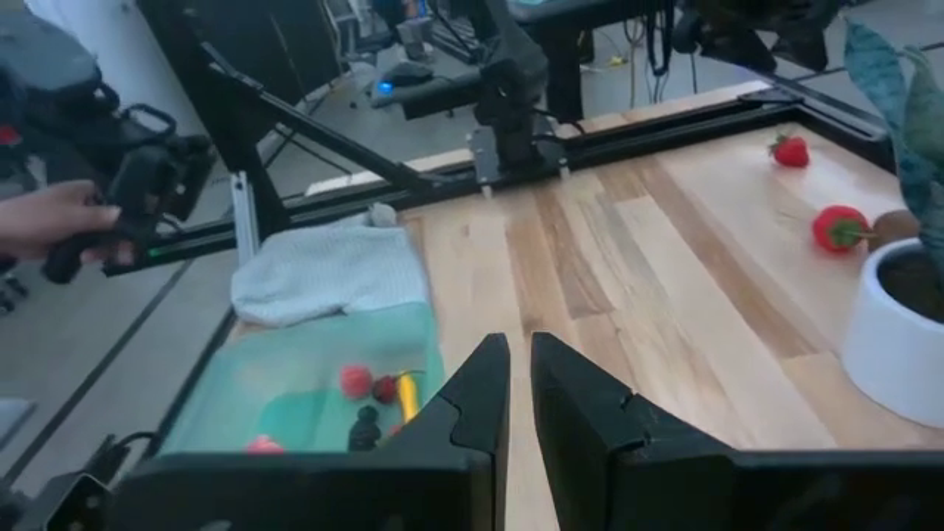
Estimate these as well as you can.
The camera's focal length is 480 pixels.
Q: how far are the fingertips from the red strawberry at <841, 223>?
431 millimetres
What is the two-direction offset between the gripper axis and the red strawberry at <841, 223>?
right by 305 millimetres and down by 52 millimetres
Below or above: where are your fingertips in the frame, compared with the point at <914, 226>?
below
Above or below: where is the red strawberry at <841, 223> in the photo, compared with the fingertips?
above
